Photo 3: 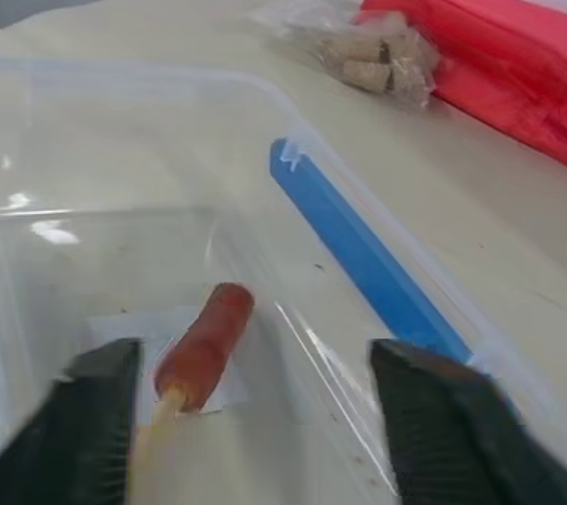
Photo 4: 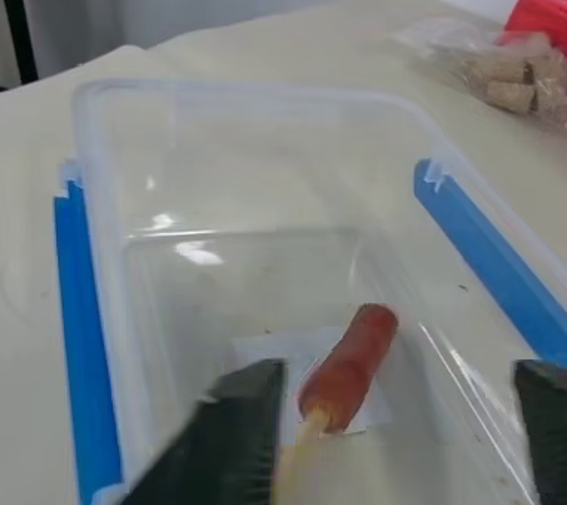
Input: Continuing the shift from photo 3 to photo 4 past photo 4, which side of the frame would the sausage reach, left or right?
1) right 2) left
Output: 1) right
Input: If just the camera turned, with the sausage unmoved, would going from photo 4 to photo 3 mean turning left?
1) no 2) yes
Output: 1) no
